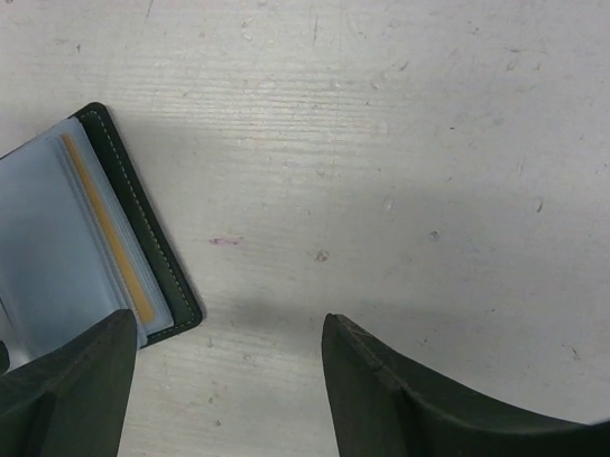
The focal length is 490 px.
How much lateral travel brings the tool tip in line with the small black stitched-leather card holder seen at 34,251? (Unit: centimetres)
left: 8.4
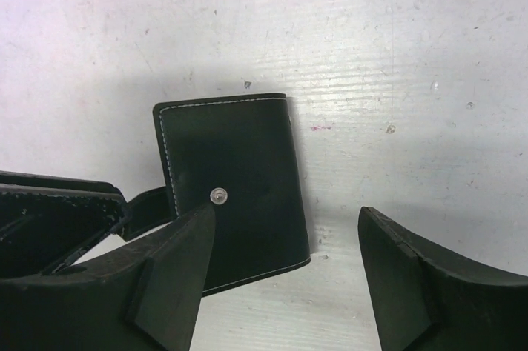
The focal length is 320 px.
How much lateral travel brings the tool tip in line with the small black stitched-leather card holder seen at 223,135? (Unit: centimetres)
left: 3.4
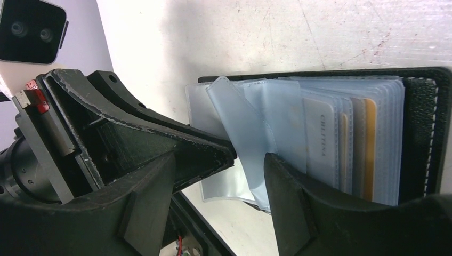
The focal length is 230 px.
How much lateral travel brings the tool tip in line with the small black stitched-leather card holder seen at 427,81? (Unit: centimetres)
right: 7.3
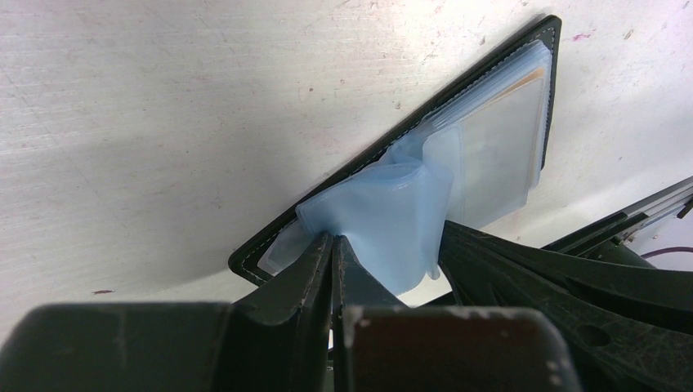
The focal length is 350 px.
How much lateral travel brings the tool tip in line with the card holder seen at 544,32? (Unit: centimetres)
right: 8.4
